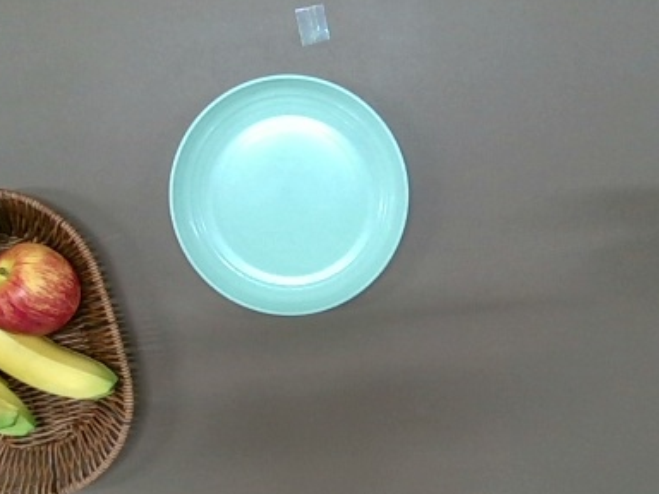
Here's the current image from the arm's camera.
Input: For the pale mint-green plate at (290,194) to end up at the brown wicker basket at (76,439), does it shift right or left?
Output: Left
Input: In the picture, does the path from the brown wicker basket at (76,439) to the pale mint-green plate at (290,194) go down or up?
Output: Up
Input: Compared to the red-yellow apple at (26,292), is the pale mint-green plate at (290,194) more to the left or to the right in this photo?
Output: Right
Input: Moving the pale mint-green plate at (290,194) toward the small pale scrap at (309,18): up or down, as seen in the picture?
Output: Up
Input: To end up at the red-yellow apple at (26,292), should the small pale scrap at (309,18) be nudged left or right?
Output: Left
Input: Is the pale mint-green plate at (290,194) less than 10 cm wide?
Output: No
